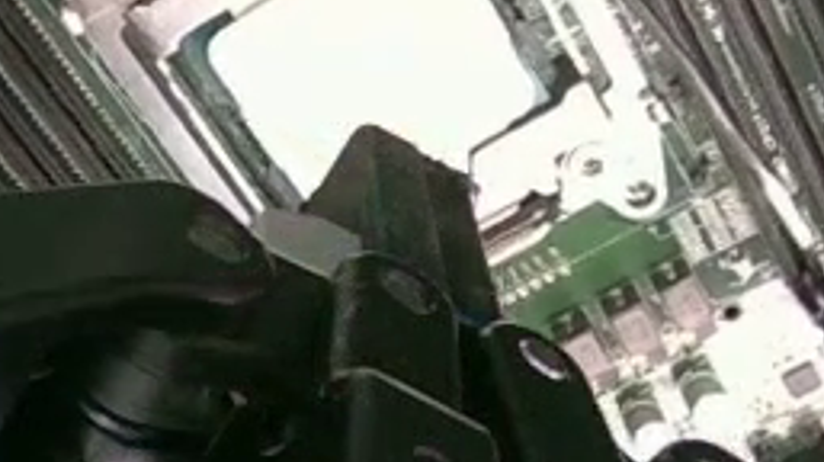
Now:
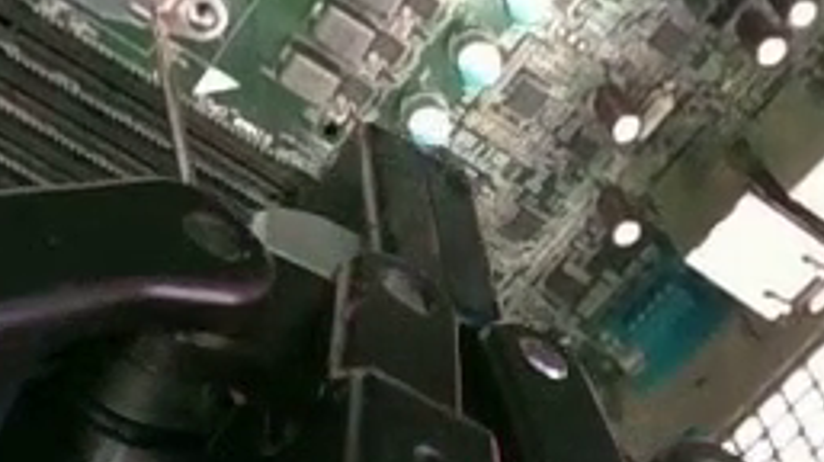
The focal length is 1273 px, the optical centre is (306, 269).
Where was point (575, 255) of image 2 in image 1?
out of view
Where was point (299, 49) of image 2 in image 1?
hidden
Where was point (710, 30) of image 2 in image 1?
out of view
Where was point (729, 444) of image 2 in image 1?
out of view
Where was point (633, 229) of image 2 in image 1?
out of view
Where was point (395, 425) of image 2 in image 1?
on the gripper
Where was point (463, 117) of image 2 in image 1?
out of view
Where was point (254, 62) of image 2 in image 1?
hidden
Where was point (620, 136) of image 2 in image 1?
out of view
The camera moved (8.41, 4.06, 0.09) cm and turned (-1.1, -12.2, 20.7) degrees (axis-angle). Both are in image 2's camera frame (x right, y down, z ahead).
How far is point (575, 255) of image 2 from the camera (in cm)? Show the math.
Same point in image 1: out of view, so can't triangulate
Estimated depth ≈ 26.1 cm
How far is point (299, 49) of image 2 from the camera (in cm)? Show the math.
Same point in image 1: hidden, so can't triangulate
Estimated depth ≈ 23.7 cm
